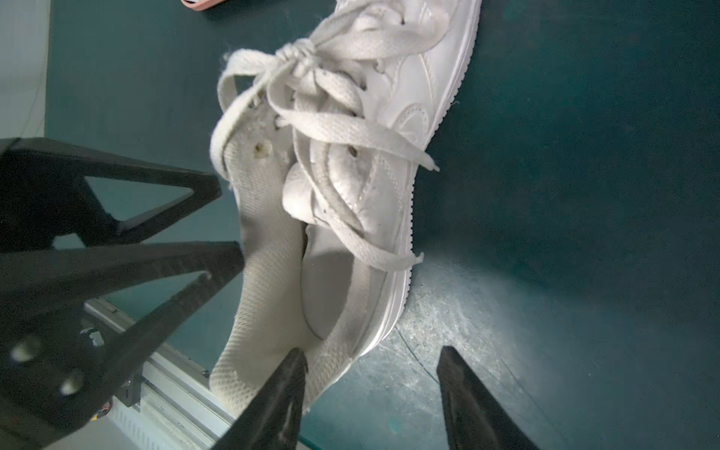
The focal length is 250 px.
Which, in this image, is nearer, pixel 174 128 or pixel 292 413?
pixel 292 413

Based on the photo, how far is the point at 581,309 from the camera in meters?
0.15

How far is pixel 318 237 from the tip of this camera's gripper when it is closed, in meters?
0.07

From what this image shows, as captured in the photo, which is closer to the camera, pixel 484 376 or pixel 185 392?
pixel 484 376

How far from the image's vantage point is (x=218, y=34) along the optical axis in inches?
10.78

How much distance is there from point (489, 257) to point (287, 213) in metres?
0.13

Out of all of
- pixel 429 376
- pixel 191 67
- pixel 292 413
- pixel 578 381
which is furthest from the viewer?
pixel 191 67

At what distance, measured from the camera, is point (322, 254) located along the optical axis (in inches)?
5.89

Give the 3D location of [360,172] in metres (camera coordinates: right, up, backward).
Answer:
(-0.001, 0.020, -0.110)

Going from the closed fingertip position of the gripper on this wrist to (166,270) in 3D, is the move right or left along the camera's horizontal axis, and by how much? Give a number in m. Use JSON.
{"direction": "left", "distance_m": 0.085}

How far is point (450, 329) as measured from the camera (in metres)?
0.18

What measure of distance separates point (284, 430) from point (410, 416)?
0.14 metres

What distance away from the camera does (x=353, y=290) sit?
0.12 m

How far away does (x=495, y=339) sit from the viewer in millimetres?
165

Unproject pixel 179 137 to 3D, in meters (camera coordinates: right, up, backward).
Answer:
(-0.222, 0.094, -0.303)

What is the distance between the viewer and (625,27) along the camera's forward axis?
138mm

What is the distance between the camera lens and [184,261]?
0.366 ft

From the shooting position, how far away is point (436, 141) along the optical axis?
0.18 meters

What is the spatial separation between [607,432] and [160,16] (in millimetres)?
559

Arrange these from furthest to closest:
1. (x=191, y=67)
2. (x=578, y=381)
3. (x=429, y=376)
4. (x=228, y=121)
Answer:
(x=191, y=67) > (x=429, y=376) > (x=578, y=381) > (x=228, y=121)

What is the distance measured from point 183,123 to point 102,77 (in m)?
0.22

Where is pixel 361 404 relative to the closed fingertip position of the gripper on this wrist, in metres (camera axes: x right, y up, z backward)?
(-0.002, -0.088, -0.110)

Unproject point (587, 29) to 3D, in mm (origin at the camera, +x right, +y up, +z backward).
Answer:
(129, 103, -145)

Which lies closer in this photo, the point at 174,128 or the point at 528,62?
the point at 528,62

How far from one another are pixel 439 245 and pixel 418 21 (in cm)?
12.5

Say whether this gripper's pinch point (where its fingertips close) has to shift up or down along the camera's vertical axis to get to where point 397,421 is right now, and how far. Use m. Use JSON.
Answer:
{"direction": "down", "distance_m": 0.092}

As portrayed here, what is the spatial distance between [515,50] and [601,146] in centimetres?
7.4
